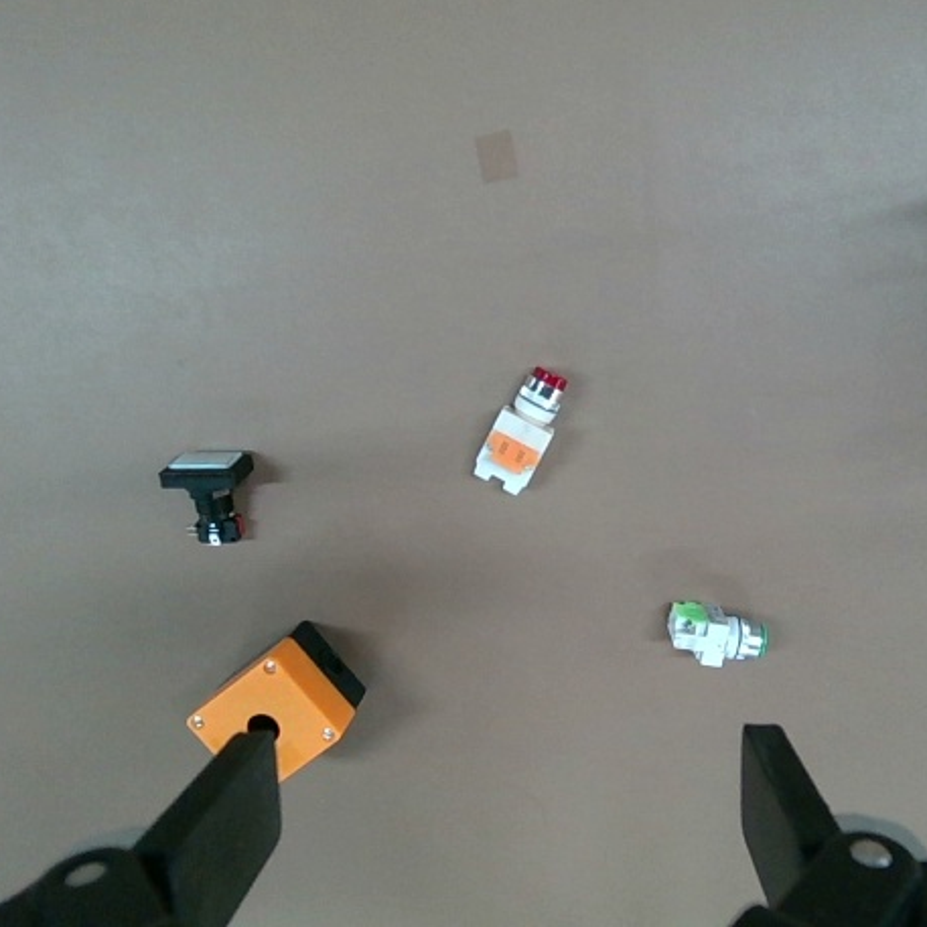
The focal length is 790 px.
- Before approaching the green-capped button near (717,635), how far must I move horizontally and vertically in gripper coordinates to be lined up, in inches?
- Move the gripper 4.4 inches to the right and 3.7 inches down.
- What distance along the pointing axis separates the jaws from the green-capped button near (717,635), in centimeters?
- 35.0 centimeters.
